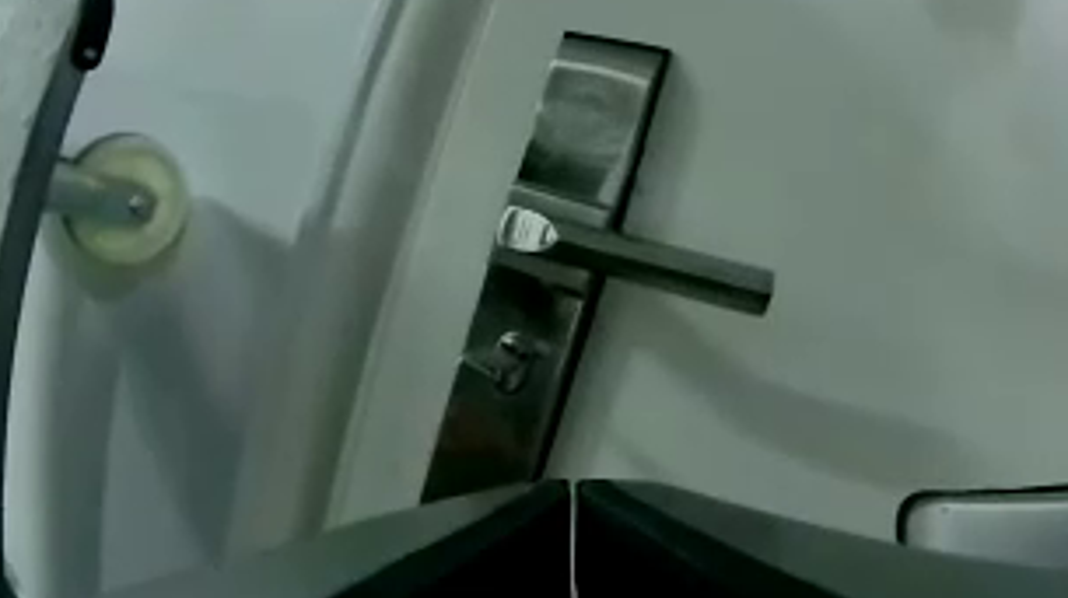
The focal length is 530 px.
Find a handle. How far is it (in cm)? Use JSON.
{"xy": [709, 281], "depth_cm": 21.7}
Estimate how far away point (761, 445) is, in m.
0.261
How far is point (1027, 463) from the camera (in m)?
0.213
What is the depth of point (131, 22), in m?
0.566
